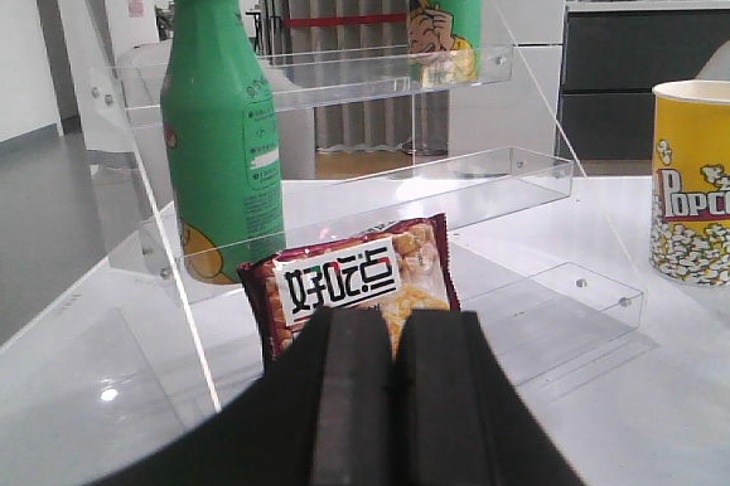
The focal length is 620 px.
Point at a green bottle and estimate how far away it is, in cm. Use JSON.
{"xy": [221, 126], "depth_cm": 35.4}
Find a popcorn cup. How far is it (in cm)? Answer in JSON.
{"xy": [707, 212], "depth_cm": 55.4}
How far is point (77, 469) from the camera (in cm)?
37.9
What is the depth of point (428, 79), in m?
0.520
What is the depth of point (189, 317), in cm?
34.1
